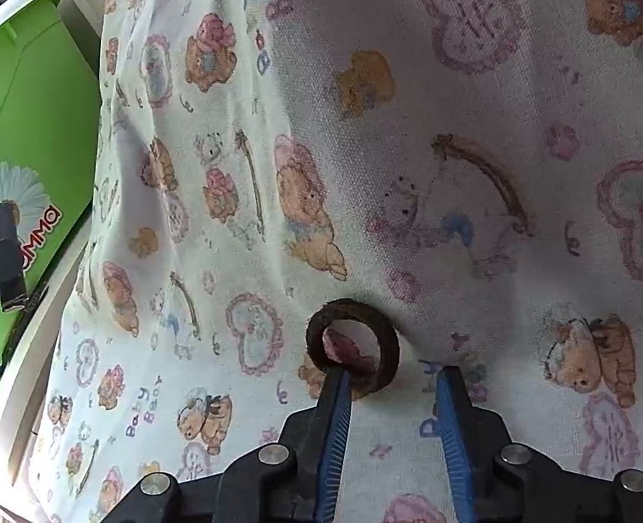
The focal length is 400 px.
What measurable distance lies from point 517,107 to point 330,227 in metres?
0.063

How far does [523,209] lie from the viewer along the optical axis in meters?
0.103

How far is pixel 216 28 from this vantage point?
0.417ft

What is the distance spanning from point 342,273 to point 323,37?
7.1 centimetres

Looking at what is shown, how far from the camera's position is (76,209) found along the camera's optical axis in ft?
1.335

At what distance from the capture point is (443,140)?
10.0 cm

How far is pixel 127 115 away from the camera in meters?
0.192

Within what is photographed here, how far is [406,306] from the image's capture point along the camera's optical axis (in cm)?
11.4

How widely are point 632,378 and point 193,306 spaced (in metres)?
0.192

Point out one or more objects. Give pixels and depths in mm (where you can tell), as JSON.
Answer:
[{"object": "cloth", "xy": [522, 98], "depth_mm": 87}, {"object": "dark brown ring", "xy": [351, 337]}]

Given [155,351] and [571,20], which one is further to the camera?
[155,351]

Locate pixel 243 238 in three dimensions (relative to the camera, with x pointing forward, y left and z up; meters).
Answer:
(0.165, 0.033, 0.010)

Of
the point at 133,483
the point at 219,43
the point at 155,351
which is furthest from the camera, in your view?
the point at 155,351

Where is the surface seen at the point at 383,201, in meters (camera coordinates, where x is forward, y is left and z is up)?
(0.106, -0.017, 0.016)

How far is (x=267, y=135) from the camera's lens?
124 mm

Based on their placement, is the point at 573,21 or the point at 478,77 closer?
the point at 573,21

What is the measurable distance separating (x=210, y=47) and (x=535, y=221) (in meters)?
0.131

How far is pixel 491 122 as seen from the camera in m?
0.094
